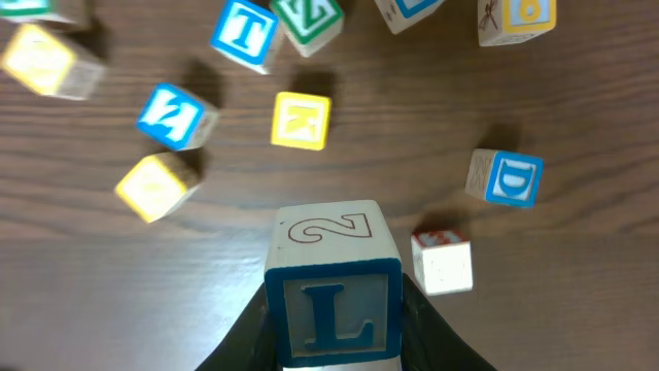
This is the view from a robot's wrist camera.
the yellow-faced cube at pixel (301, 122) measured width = 3.0 cm.
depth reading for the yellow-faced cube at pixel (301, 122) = 18.9 cm.
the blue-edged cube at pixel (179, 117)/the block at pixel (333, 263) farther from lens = The blue-edged cube.
